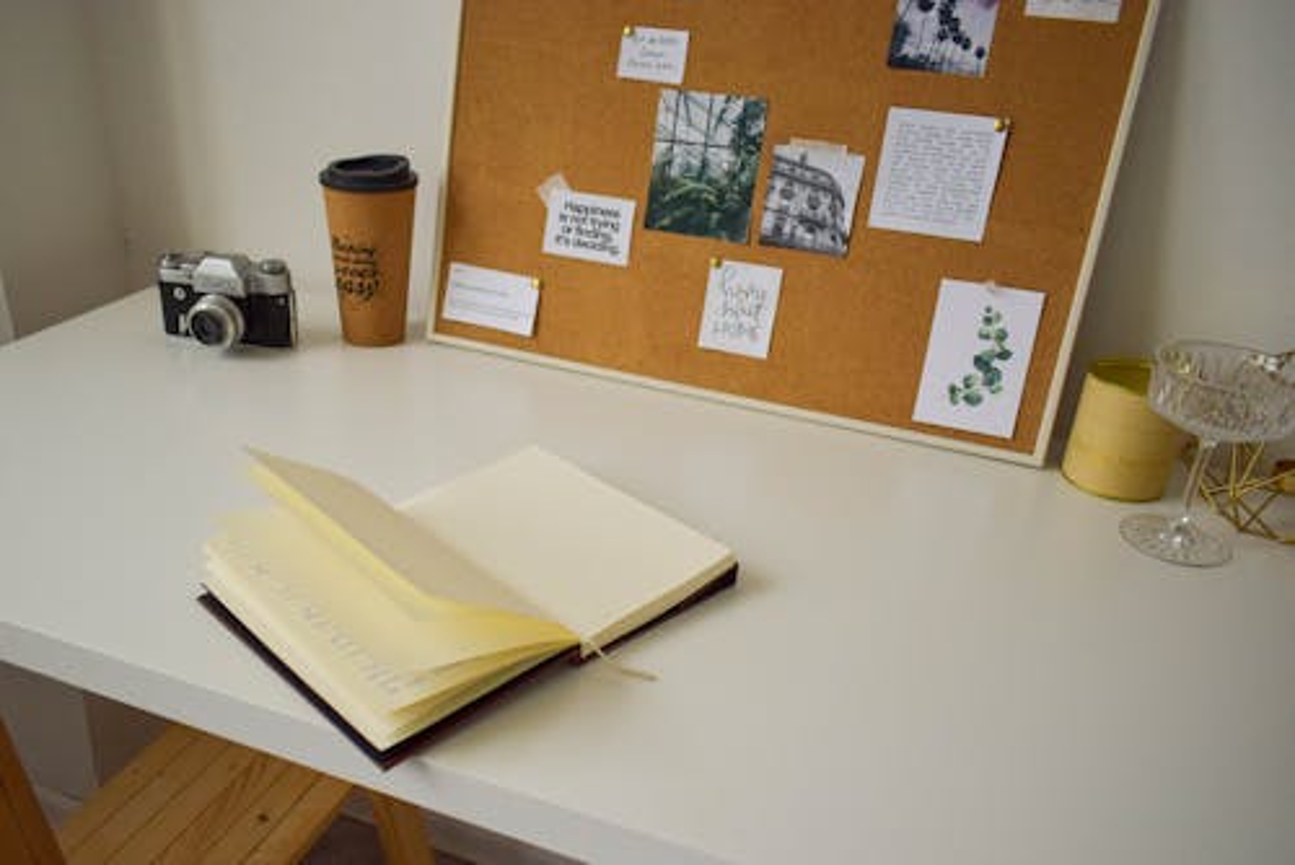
The takeaway coffee cup appears at a camera distance of 43.7in.
Seen from the camera, the yellow tin can lies at a depth of 38.6in.
The z-distance from the camera to the open book is 30.9in.
